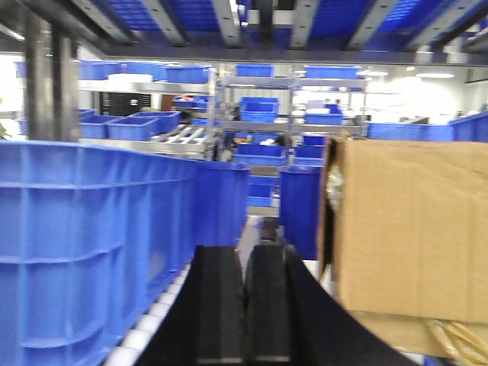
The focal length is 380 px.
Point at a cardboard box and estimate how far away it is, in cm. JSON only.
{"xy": [408, 237], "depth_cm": 35.3}
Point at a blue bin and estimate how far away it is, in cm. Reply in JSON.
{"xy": [85, 244], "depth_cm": 28.2}
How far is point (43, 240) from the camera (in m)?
0.255
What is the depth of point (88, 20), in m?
0.921
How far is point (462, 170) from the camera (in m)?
0.349
